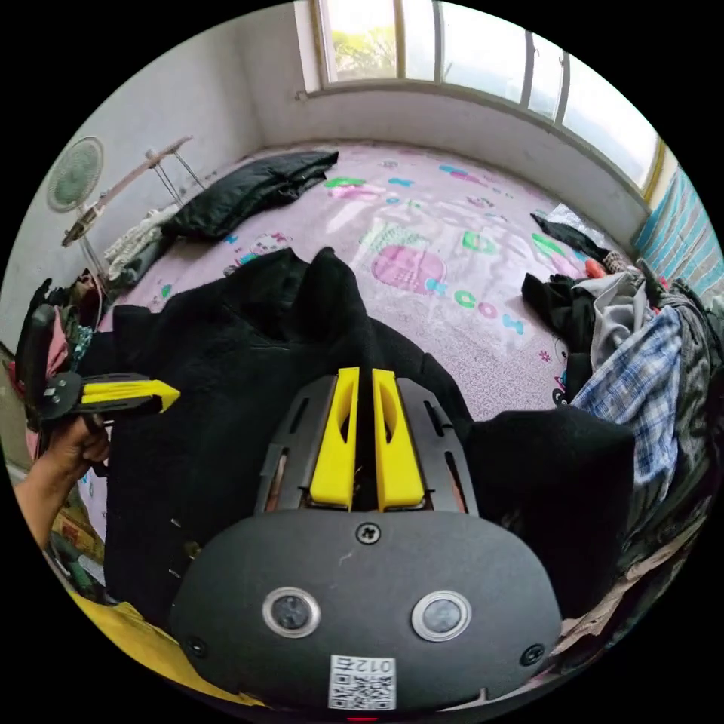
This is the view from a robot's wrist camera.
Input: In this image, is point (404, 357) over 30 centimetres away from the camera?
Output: no
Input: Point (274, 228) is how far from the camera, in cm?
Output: about 45.9 centimetres
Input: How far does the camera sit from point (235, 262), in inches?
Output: about 16.1 inches
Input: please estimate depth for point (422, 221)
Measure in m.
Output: about 0.449 metres
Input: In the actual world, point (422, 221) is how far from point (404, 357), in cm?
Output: about 43.4 centimetres
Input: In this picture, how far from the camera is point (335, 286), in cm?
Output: about 27.2 centimetres
